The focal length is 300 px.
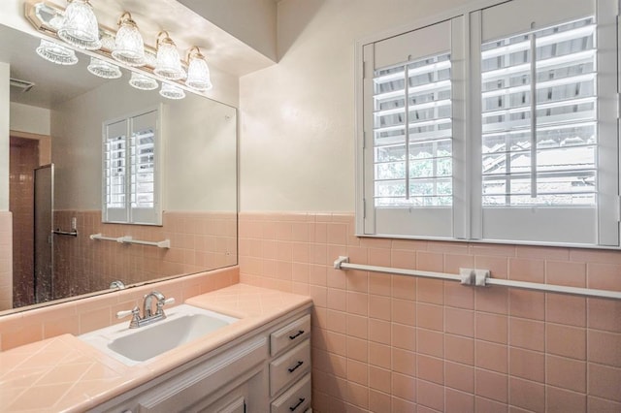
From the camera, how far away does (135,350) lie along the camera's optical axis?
121 centimetres

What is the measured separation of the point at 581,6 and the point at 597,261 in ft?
2.86

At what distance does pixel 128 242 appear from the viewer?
1.40m

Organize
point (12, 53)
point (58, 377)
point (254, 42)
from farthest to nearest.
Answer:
point (254, 42) > point (12, 53) > point (58, 377)

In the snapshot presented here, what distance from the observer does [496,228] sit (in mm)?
1158

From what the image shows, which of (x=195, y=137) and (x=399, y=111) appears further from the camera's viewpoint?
(x=195, y=137)

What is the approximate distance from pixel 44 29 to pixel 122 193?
0.67 meters

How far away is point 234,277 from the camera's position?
6.10ft

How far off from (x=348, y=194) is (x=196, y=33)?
109 centimetres

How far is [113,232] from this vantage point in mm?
1338

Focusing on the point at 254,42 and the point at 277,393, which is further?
the point at 254,42

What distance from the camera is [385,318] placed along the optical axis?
140 centimetres

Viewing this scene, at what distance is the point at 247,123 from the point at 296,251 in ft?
2.84

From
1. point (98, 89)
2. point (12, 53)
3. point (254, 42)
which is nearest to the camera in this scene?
point (12, 53)

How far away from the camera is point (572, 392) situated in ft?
3.46

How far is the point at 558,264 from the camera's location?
1.07 metres

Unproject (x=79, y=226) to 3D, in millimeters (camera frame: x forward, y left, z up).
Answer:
(1226, 952, -82)

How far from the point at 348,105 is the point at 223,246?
110 cm

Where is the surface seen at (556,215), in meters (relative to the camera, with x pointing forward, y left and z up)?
(1.06, -0.87, -0.03)

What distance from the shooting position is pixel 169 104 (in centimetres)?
159

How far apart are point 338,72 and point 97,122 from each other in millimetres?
1144

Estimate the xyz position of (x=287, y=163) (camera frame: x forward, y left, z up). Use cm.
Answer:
(171, 13, 25)

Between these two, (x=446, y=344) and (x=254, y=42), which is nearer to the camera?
(x=446, y=344)
